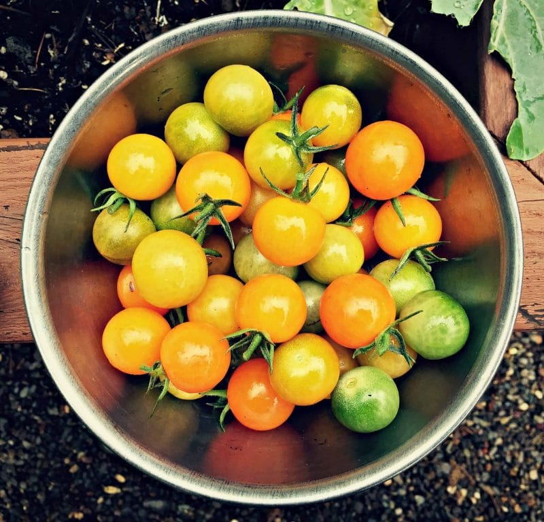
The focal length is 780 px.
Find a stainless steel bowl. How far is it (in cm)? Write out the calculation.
Position in the image: (310, 432)
Endpoints: (62, 391), (480, 123)
Size in the image = √((480 - 62)² + (391 - 123)²) = 497 px
Physical size ≈ 20.3 cm
Depth = focal length · physical size / size in the image = 780 · 20.3 / 497 = 31.9 cm
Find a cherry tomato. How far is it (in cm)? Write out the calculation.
Position in the image: (384, 160)
Endpoints: (355, 187), (414, 132)
Size in the image = √((414 - 355)² + (187 - 132)²) = 81 px
Physical size ≈ 3.3 cm
Depth = focal length · physical size / size in the image = 780 · 3.3 / 81 = 31.8 cm
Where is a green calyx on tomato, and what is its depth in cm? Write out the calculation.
Position in the image: (302, 137)
Endpoints: (293, 97), (303, 166)
Size in the image = √((303 - 293)² + (166 - 97)²) = 70 px
Physical size ≈ 2.7 cm
Depth = focal length · physical size / size in the image = 780 · 2.7 / 70 = 30.1 cm
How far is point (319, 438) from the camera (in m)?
0.337
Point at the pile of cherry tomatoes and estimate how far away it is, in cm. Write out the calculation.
Position in the image: (275, 255)
Endpoints: (120, 141), (436, 358)
Size in the image = √((436 - 120)² + (358 - 141)²) = 383 px
Physical size ≈ 15.8 cm
Depth = focal length · physical size / size in the image = 780 · 15.8 / 383 = 32.2 cm
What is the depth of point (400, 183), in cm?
32.2
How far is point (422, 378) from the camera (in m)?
0.334
